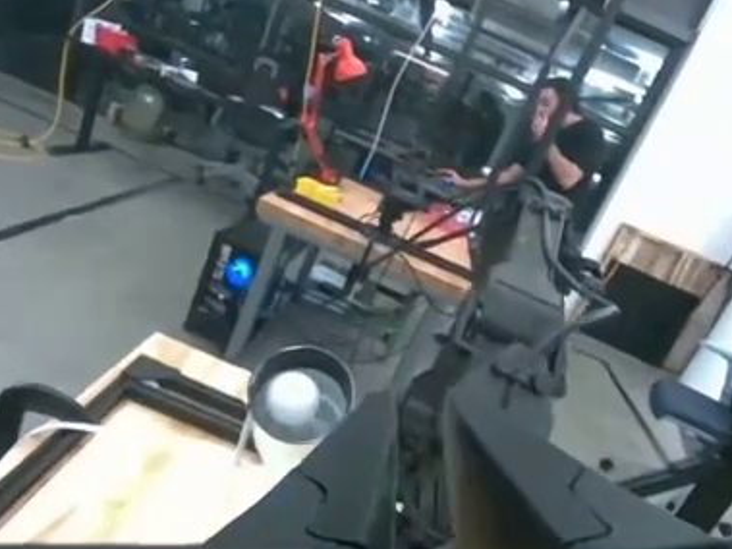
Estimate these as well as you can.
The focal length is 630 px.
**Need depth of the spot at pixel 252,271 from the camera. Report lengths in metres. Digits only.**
2.67

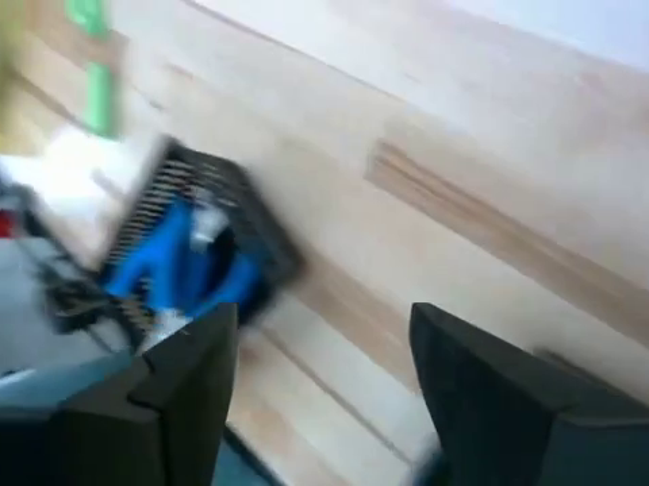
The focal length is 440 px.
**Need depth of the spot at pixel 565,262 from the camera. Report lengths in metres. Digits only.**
0.19

